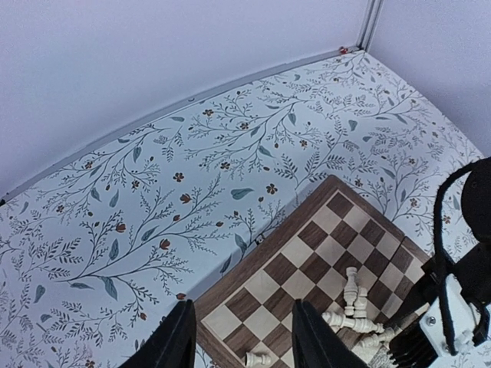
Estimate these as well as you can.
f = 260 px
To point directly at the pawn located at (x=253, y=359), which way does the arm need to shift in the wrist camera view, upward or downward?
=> Down
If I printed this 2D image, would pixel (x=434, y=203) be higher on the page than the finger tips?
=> Yes
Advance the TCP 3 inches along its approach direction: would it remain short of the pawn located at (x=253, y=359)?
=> No
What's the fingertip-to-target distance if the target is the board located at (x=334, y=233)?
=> About 10.0 inches
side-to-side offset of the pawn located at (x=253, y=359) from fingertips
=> 0.4 inches right
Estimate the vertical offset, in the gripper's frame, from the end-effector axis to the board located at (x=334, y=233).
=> 4.4 inches down
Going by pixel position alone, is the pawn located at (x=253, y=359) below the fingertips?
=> Yes
